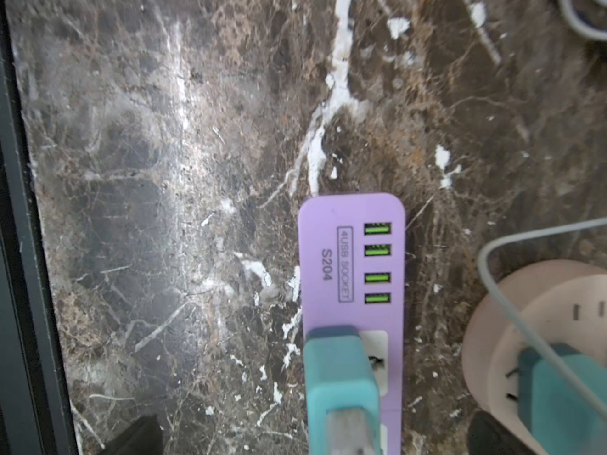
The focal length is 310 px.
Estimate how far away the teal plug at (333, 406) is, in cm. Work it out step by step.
Actual size ≈ 2.5 cm
Opposite edges: (307, 408), (379, 404)
Size in the image = √((379 - 307)² + (408 - 404)²) = 72 px
Distance from the camera = focal length × actual size / size in the image = 310 × 2.5 / 72 = 10.8 cm
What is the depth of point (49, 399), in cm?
18.8
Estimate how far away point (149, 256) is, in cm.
17.3
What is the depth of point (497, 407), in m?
0.161
